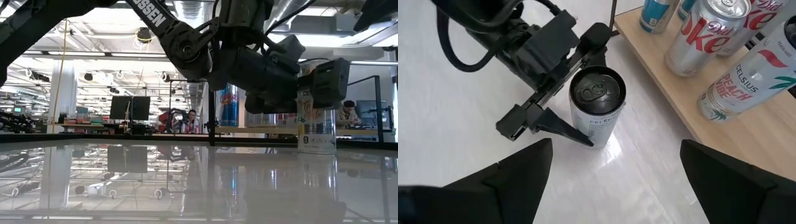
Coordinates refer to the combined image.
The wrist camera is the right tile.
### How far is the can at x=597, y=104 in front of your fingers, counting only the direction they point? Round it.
8cm

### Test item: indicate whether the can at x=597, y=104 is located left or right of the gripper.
Left

